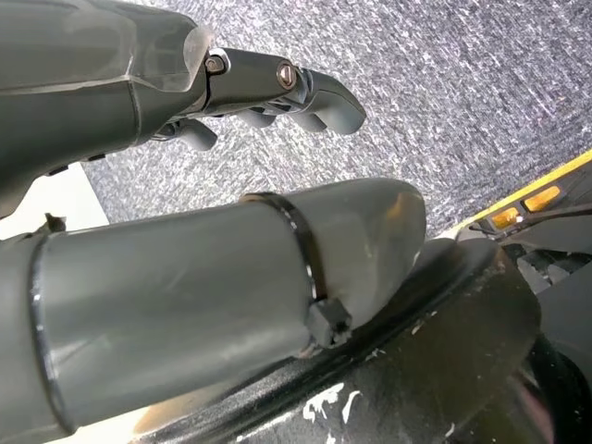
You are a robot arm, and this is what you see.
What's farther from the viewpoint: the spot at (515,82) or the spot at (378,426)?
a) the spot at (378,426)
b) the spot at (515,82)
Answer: b) the spot at (515,82)
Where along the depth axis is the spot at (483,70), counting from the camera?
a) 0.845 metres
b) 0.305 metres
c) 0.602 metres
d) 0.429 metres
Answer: c) 0.602 metres
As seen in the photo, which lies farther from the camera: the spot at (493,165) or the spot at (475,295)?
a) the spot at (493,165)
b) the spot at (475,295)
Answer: a) the spot at (493,165)
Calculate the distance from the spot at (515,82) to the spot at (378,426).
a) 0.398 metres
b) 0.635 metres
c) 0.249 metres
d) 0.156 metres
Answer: b) 0.635 metres
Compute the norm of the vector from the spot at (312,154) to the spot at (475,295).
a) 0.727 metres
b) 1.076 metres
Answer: a) 0.727 metres
